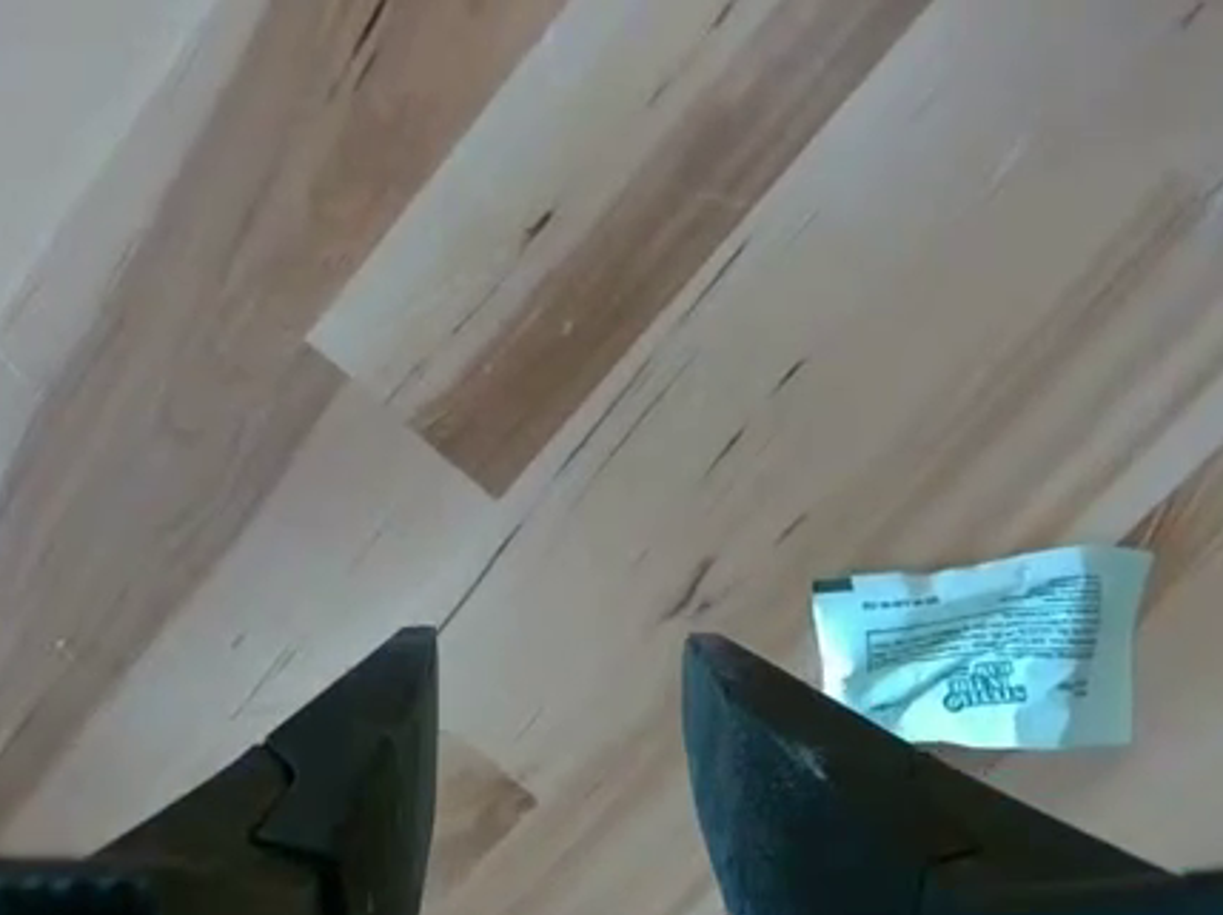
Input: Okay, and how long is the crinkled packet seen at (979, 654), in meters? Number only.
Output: 0.056
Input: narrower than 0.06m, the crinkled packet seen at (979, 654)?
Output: yes
